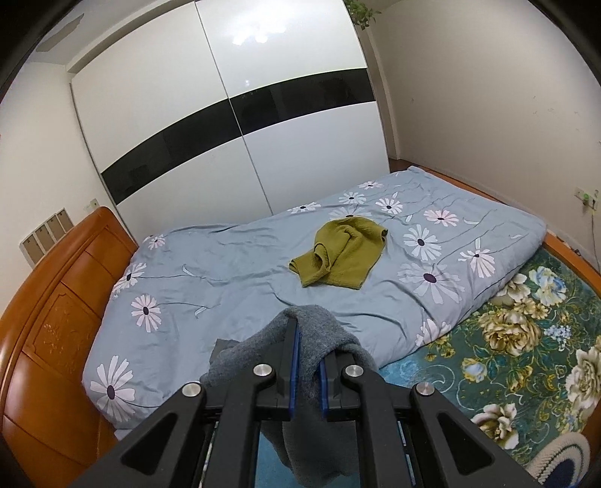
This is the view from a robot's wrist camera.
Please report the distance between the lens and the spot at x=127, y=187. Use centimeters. I'd say 112.8 centimeters.
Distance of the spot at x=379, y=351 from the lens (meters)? 0.538 meters, roughly.
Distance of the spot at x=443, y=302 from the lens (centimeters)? About 56.6 centimeters from the camera.
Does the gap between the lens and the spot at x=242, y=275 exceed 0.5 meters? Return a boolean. True
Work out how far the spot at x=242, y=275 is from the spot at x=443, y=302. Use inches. It's about 29.4 inches.
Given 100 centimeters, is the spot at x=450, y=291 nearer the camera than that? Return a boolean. True
